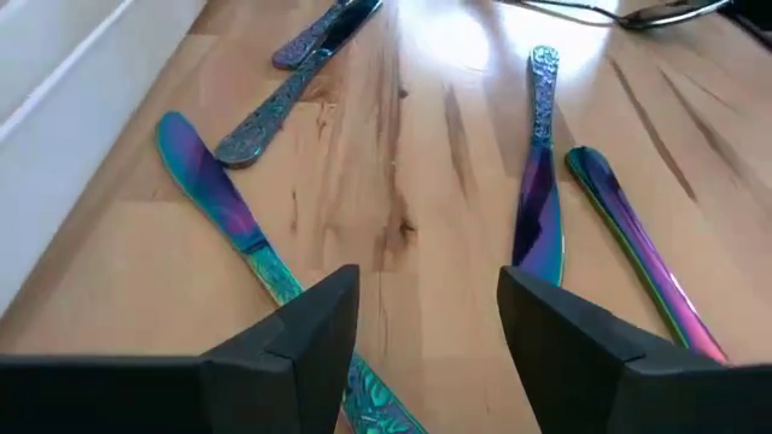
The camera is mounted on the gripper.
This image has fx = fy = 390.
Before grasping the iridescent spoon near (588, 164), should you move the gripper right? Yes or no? Yes
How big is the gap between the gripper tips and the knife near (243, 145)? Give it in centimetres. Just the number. 12.9
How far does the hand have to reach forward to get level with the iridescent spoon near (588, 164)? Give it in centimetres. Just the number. 9.3
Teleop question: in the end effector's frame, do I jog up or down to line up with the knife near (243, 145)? up
